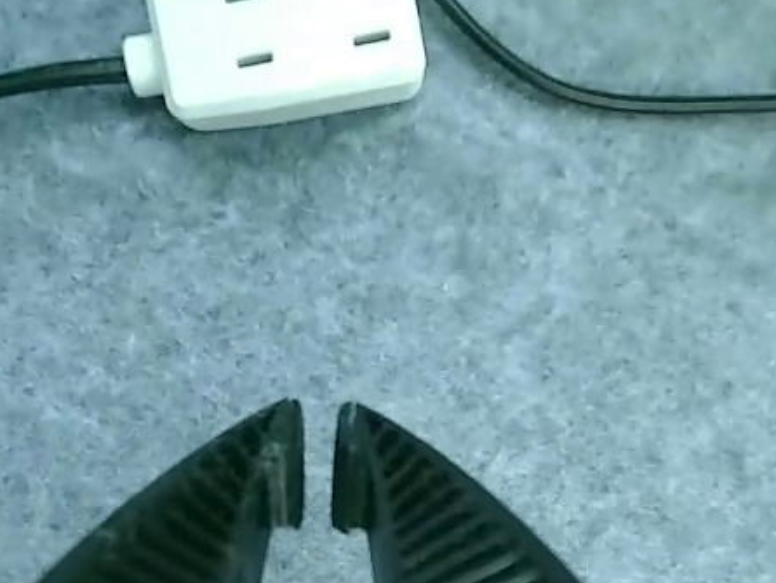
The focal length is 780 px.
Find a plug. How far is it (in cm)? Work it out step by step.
Position in the image: (291, 30)
Opposite edges: (124, 58), (417, 7)
Size in the image = sqrt((417 - 124)^2 + (58 - 7)^2) = 297 px
Actual size ≈ 5.6 cm
Distance from the camera = focal length * actual size / size in the image = 780 * 5.6 / 297 = 14.7 cm
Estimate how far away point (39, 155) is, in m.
0.17
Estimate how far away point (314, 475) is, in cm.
17.9
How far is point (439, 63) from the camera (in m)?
0.16
